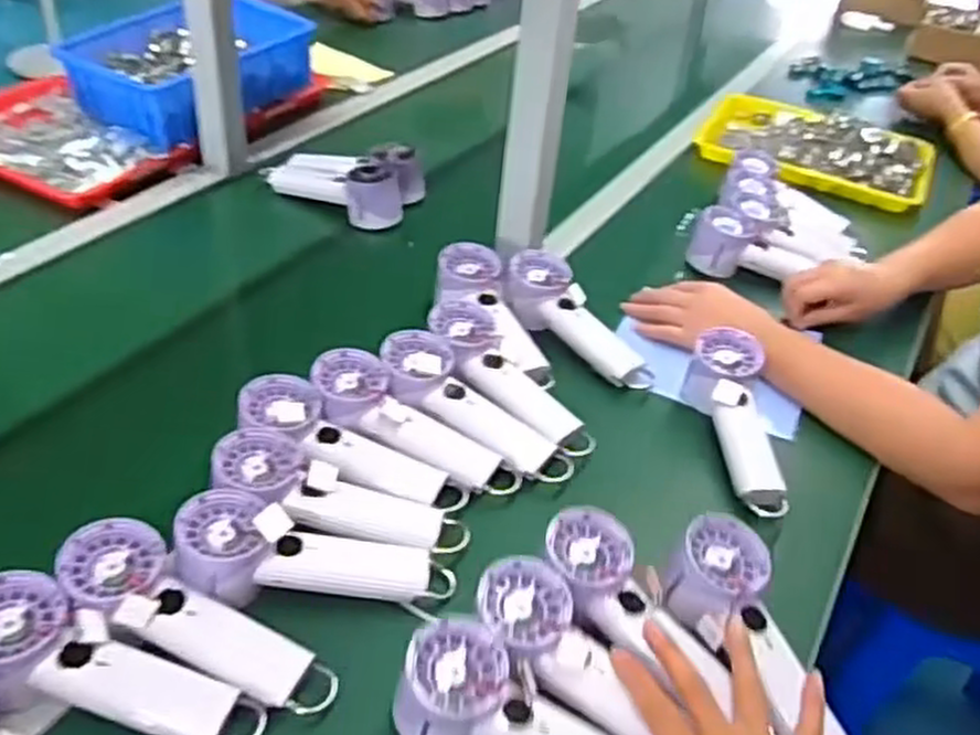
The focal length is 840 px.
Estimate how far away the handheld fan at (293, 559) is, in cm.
60.5
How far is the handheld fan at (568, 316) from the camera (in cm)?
86.7
